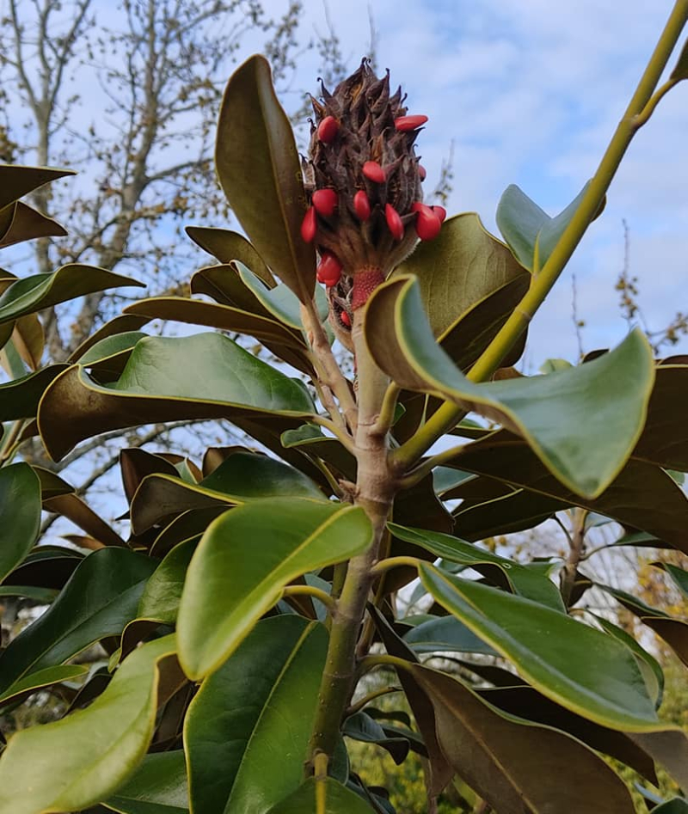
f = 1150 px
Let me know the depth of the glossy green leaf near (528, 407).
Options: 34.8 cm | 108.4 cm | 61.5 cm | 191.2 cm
34.8 cm

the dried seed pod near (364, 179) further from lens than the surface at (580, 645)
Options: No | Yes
Yes

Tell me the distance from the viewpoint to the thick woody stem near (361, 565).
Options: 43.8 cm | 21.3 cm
43.8 cm

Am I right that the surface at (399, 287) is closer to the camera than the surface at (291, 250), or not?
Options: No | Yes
Yes

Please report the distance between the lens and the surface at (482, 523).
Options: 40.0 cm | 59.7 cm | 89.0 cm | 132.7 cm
59.7 cm

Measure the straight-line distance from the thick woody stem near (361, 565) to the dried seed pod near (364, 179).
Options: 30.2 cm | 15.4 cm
15.4 cm

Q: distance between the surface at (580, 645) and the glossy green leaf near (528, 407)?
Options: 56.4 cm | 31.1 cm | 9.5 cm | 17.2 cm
9.5 cm

